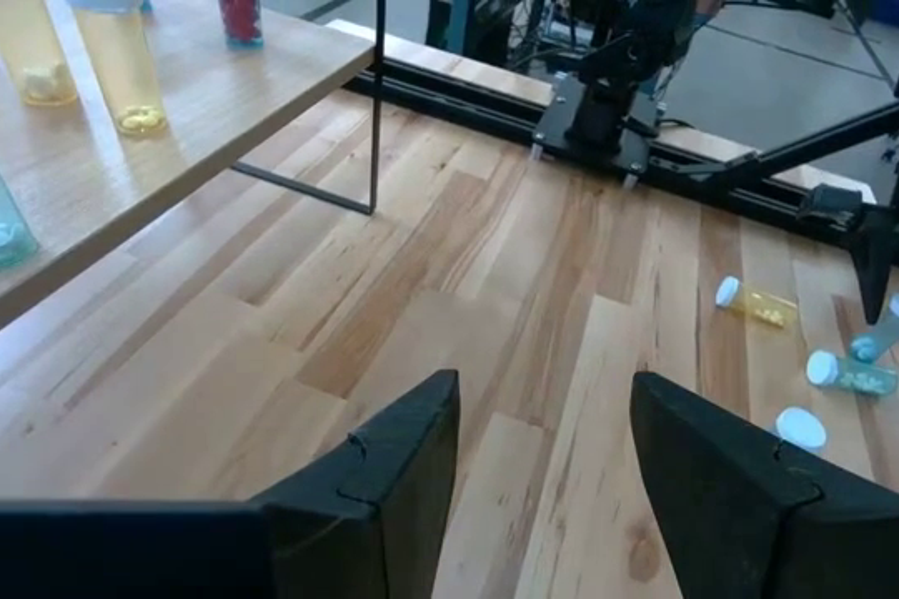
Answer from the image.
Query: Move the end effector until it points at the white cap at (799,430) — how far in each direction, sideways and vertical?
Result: right: 15.8 centimeters, down: 11.9 centimeters
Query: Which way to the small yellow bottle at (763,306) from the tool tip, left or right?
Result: right
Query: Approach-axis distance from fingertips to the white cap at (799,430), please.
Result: 17.0 centimeters
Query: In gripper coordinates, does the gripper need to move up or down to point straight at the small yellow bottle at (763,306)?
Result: down
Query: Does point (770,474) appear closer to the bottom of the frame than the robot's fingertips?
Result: yes
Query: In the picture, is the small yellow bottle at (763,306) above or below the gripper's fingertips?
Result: above
